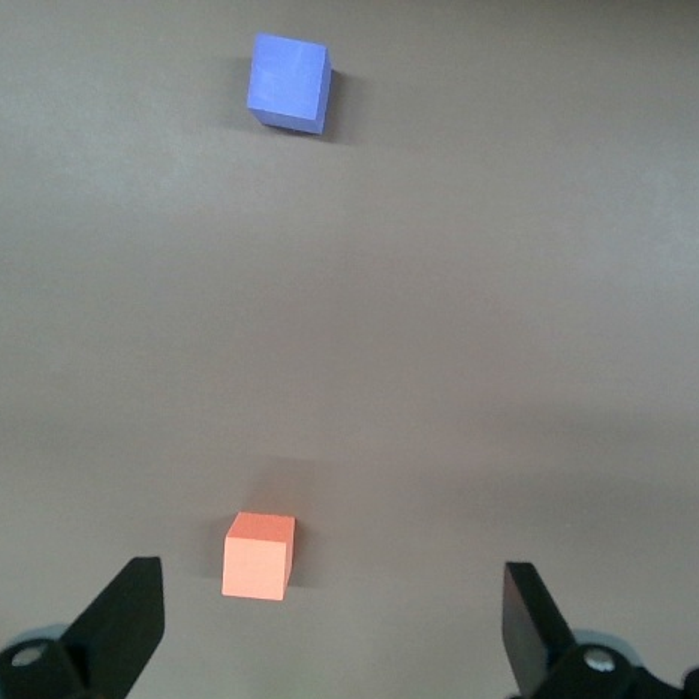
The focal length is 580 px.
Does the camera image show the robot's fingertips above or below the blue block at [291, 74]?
below
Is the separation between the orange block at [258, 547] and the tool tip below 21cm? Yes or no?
no
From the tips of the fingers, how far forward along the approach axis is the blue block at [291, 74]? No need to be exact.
35cm
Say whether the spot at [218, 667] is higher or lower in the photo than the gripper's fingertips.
lower
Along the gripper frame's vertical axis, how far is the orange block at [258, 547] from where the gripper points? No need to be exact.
17cm down
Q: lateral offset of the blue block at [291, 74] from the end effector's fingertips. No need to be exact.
6cm left
